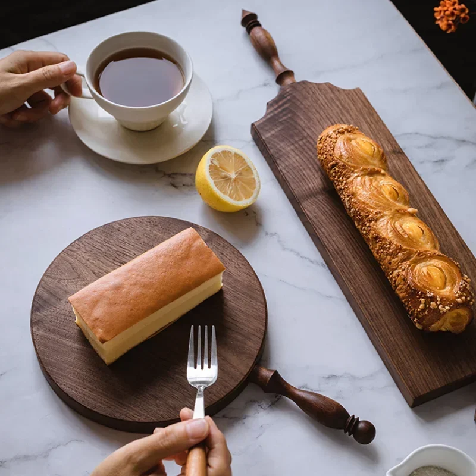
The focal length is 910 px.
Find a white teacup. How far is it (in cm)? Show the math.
Position in the image: (131, 112)
Edges: (62, 85), (191, 80)
Size in the image = sqrt((191 - 62)^2 + (85 - 80)^2) = 129 px
Real size: about 12.7 cm
Distance = focal length * real size / size in the image = 910 * 12.7 / 129 = 89.6 cm
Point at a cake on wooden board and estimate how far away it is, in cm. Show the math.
Position in the image: (146, 293)
Edges: (84, 334), (213, 253)
Size in the image = sqrt((213 - 84)^2 + (334 - 253)^2) = 152 px
Real size: about 13.0 cm
Distance = focal length * real size / size in the image = 910 * 13.0 / 152 = 77.8 cm
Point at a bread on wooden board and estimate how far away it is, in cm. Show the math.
Position in the image: (395, 231)
Edges: (328, 127), (460, 331)
Size in the image = sqrt((460 - 328)^2 + (331 - 127)^2) = 243 px
Real size: about 22.1 cm
Distance = focal length * real size / size in the image = 910 * 22.1 / 243 = 82.8 cm
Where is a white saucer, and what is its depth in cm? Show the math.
Position in the image: (147, 141)
Edges: (77, 135), (210, 121)
Size in the image = sqrt((210 - 77)^2 + (135 - 121)^2) = 134 px
Real size: about 13.6 cm
Distance = focal length * real size / size in the image = 910 * 13.6 / 134 = 92.4 cm
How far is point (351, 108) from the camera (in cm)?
94.9
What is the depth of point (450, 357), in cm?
80.7
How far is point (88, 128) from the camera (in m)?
0.917
